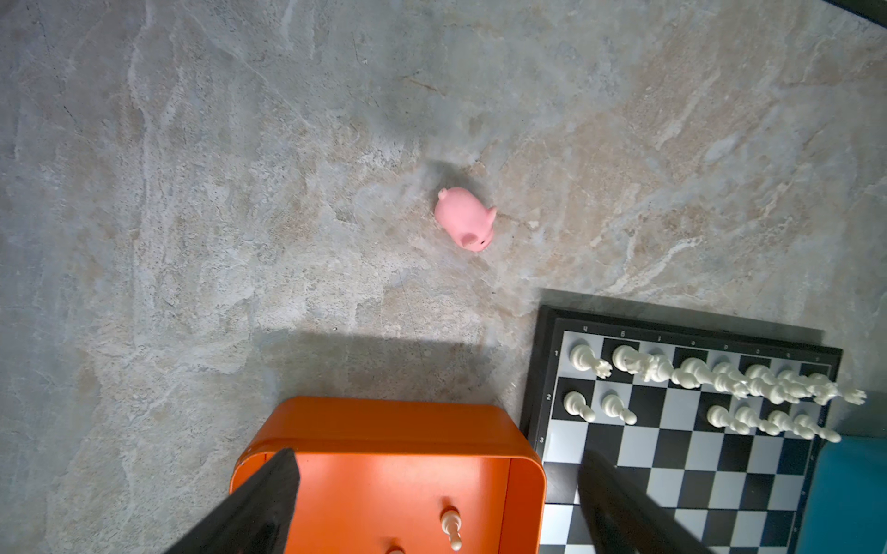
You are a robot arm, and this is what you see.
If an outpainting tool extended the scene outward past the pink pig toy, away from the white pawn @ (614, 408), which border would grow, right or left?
left
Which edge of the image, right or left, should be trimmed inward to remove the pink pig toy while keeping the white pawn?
left
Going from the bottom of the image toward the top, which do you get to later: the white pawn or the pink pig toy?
the pink pig toy
